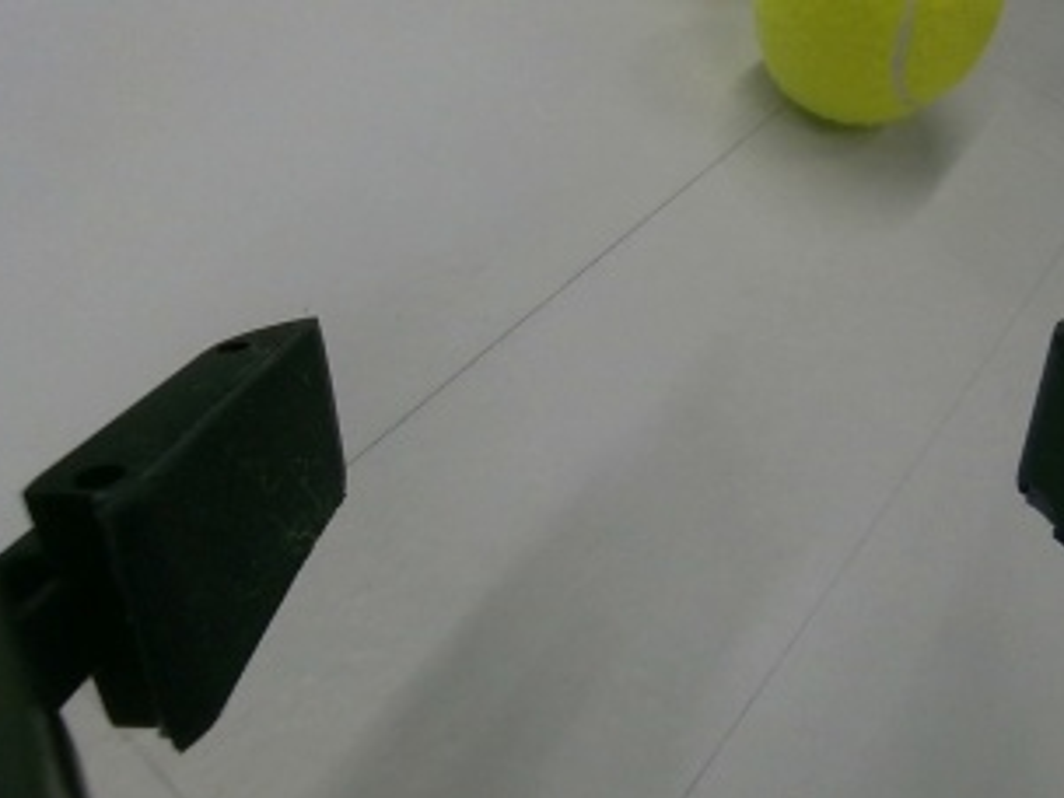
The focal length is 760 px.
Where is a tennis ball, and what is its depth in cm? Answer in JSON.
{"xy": [866, 57], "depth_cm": 19.4}
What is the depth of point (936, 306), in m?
0.201
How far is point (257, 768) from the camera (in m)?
0.129
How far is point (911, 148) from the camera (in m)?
0.233
